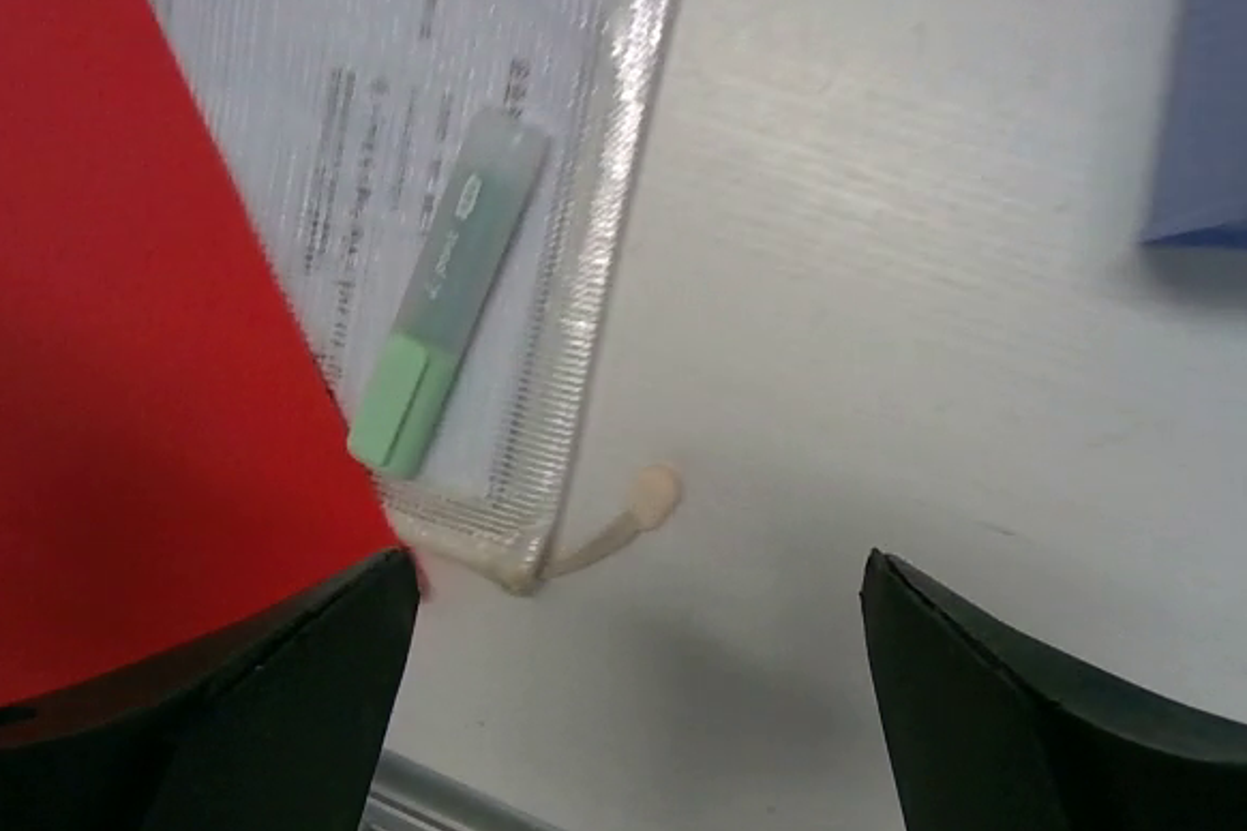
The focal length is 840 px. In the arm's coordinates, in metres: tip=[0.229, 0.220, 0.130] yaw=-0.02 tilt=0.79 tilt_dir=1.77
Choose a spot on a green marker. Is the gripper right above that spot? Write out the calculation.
Green marker: at (498, 165)
Where the gripper would land: (734, 487)
Offset right in the picture ≈ -0.070 m
Offset up in the picture ≈ 0.097 m
Picture right, in the arm's axes = (cos(yaw), sin(yaw)) = (cos(-0.02), sin(-0.02)) = (1.000, -0.020)
Picture up, in the arm's axes = (-sin(yaw), cos(yaw)) = (0.020, 1.000)
Move = offset right × picture right + offset up × picture up = -0.070 × (1.000, -0.020) + 0.097 × (0.020, 1.000) = (-0.068, 0.098) m
New position = tip + move = (0.229, 0.220) + (-0.068, 0.098) = (0.161, 0.318) m
Distance to move = √((-0.068)² + 0.098²) = 0.119 m
Lined up (within 0.02 m)? 0.119 ≥ 0.02, so no
